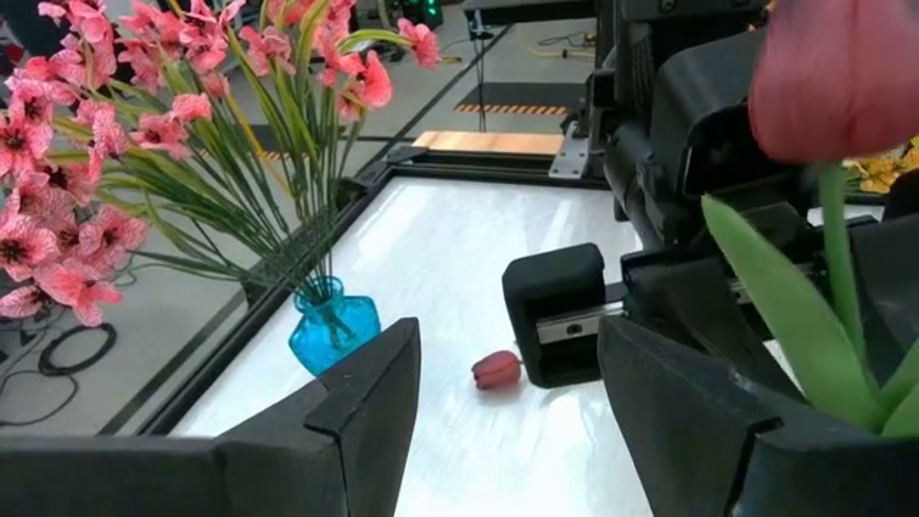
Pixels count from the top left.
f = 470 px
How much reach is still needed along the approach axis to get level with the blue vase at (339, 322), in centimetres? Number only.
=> 29.8
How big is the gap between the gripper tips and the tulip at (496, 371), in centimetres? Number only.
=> 35.4
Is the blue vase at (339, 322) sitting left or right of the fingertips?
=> left
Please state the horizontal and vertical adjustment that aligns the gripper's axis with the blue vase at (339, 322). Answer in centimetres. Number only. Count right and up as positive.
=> [-12.8, -14.8]
